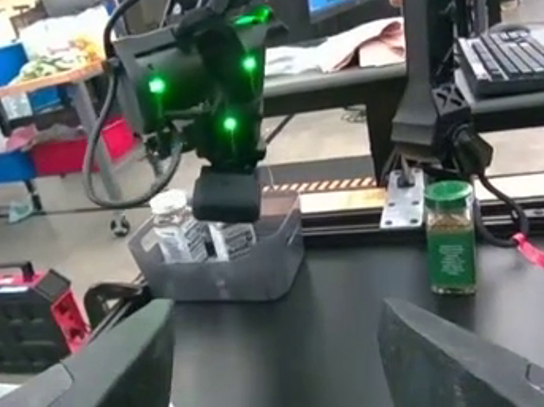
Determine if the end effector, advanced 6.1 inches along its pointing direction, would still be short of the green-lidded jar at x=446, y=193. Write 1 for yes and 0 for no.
1
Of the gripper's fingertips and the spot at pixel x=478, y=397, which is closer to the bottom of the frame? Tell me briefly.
The spot at pixel x=478, y=397 is closer to the bottom edge than the gripper's fingertips.
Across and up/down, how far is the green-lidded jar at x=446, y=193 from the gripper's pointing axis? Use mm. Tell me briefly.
Go 192 millimetres to the right and 78 millimetres down.
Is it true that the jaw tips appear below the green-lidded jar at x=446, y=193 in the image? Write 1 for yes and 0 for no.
1.
